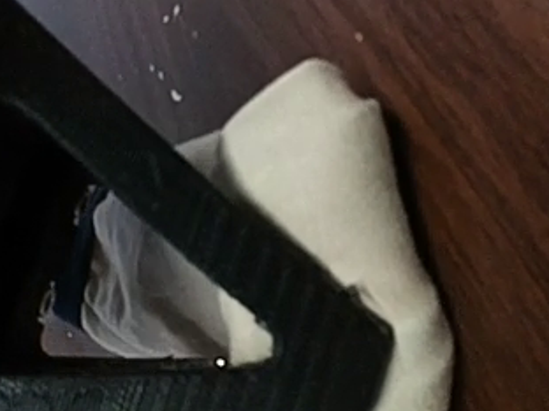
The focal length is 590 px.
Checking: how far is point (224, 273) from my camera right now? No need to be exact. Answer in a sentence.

It's 8 cm away.

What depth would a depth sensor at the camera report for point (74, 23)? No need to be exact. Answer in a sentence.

It's 25 cm away.

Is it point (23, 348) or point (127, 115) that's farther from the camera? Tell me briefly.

Point (23, 348).

